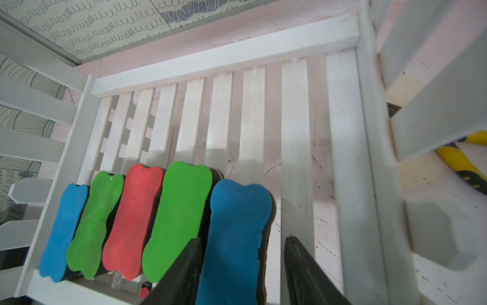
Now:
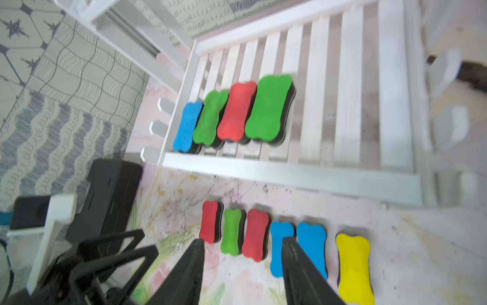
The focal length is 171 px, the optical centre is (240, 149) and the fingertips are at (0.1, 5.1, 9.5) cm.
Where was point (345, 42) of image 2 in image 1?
[287, 112]
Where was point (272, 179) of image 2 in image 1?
out of view
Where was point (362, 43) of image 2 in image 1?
[309, 117]
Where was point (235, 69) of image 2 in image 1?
[145, 128]
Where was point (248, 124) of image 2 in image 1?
[148, 252]
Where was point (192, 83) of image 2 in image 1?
[87, 144]
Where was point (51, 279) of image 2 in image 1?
out of view
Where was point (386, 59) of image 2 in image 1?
[340, 149]
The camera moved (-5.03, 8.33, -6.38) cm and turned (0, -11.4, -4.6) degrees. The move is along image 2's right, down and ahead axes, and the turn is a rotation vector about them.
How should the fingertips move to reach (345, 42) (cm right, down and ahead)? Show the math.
Same point in image 1: (287, 112)
Lens distortion: small, but non-square pixels can throw off triangulation
Estimated depth ≈ 17.9 cm
Right of the camera ≈ 11.0 cm
Down from the camera ≈ -10.4 cm
Offset = (right, down, depth) - fingertips = (11.0, -10.4, 17.9) - (0.1, 5.1, 9.5) = (10.9, -15.5, 8.4) cm
Is that point where the fingertips would close? no
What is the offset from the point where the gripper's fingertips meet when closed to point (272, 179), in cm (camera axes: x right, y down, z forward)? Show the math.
Same point in image 1: out of view, so can't triangulate
Estimated depth ≈ 16.4 cm
Right of the camera ≈ 3.0 cm
Down from the camera ≈ 2.7 cm
Offset = (right, down, depth) - fingertips = (3.0, 2.7, 16.4) - (0.1, 5.1, 9.5) = (2.9, -2.4, 6.9) cm
Is that point where the fingertips would close? no
